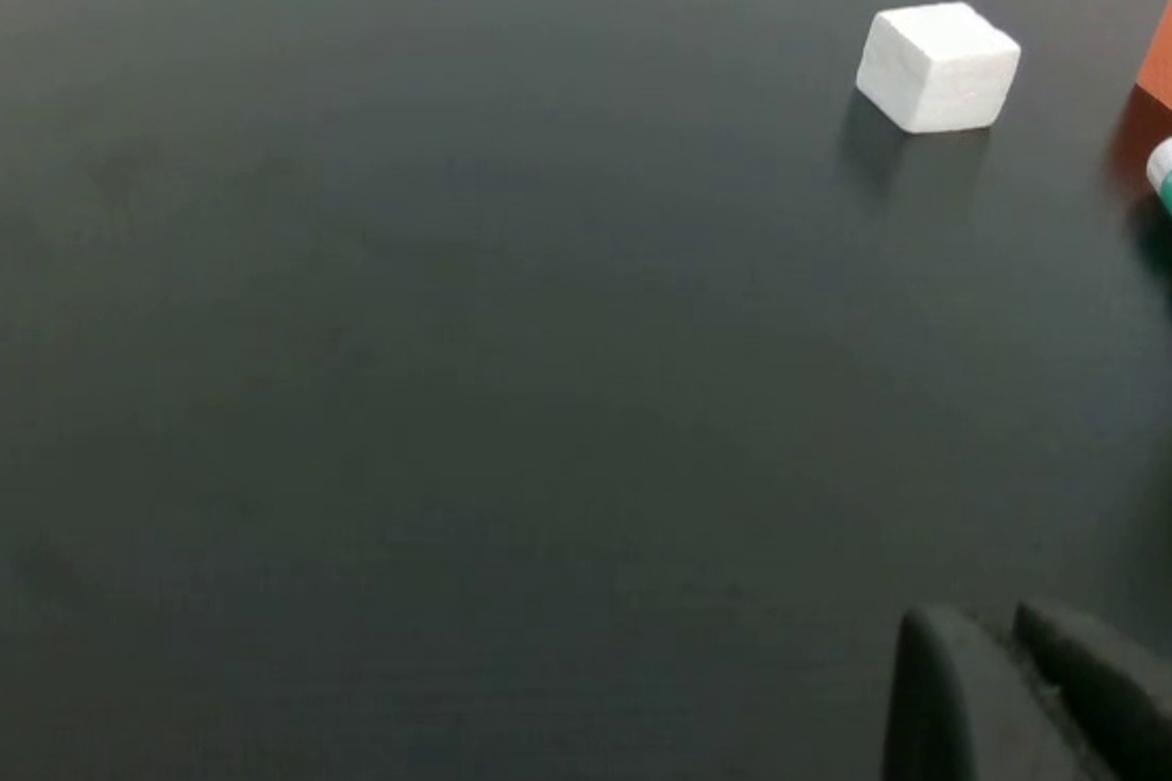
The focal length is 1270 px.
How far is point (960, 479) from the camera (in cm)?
28.4
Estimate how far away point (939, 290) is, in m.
0.342
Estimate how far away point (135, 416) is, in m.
0.275
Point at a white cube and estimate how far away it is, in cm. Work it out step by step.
Position in the image: (939, 66)
Endpoints: (860, 67), (1015, 67)
Size in pixels = 1015 - 860 = 155 px
True size ~ 4.9 cm
Depth = focal length * true size / size in pixels = 1270 * 4.9 / 155 = 40.1 cm
